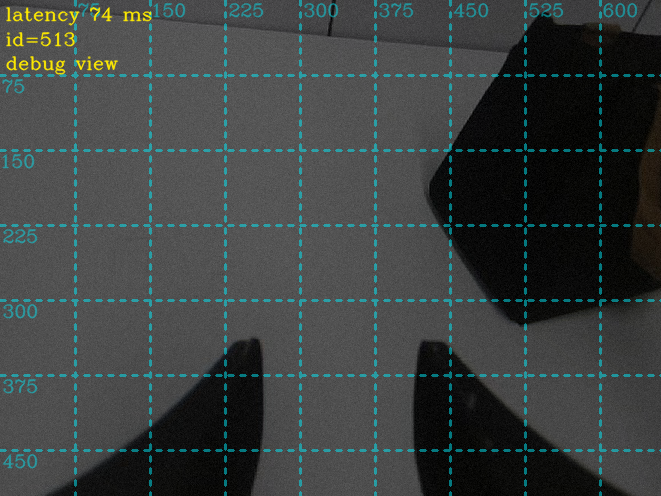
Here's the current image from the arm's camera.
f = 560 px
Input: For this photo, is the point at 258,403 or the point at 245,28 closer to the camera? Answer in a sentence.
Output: The closer one is the point at 258,403.
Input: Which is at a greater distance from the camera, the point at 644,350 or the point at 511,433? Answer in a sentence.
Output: I'd go with the point at 644,350.
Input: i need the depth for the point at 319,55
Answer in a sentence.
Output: The point at 319,55 sits about 67.1 centimeters away.
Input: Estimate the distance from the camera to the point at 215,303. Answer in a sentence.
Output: It's about 41.9 centimeters away.
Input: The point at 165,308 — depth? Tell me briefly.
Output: Roughly 41.1 centimeters.
